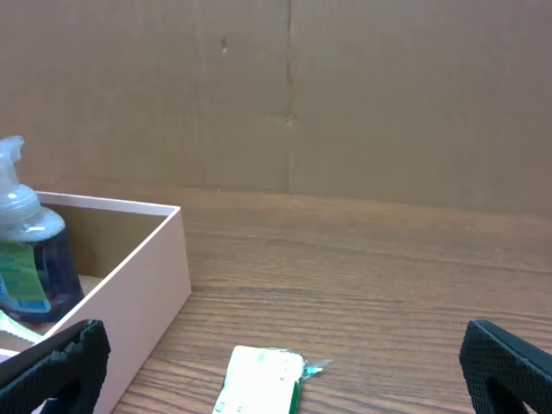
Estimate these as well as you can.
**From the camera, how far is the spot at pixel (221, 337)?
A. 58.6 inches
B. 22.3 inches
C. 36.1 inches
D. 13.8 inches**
D

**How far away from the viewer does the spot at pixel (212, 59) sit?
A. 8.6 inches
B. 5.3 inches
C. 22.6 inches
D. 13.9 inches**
C

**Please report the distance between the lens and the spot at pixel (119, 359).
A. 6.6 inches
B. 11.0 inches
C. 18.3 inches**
B

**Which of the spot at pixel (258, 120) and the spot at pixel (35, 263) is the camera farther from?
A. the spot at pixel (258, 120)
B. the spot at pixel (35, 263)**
A

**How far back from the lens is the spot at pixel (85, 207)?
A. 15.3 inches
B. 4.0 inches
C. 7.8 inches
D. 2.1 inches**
A

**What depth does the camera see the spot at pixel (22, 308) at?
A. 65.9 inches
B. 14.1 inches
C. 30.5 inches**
B

